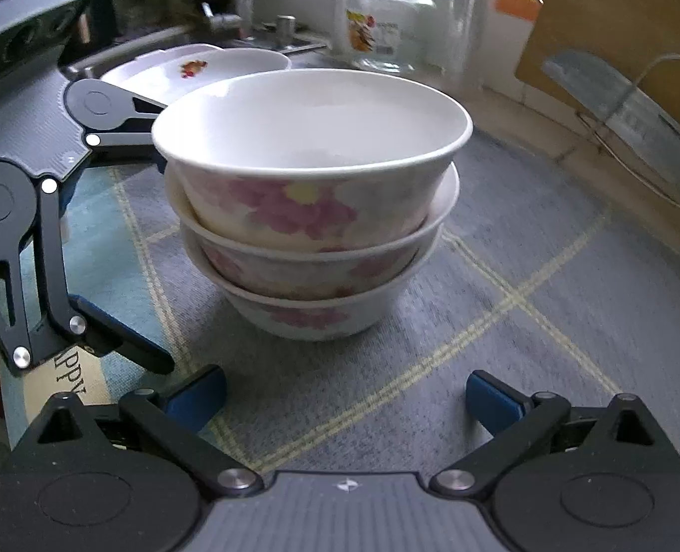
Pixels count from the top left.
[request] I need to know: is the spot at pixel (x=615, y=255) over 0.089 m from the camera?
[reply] yes
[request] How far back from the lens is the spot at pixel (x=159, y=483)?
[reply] about 0.049 m
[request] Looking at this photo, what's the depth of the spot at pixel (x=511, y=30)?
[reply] about 0.336 m
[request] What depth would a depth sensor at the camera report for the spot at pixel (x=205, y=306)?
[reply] about 0.175 m
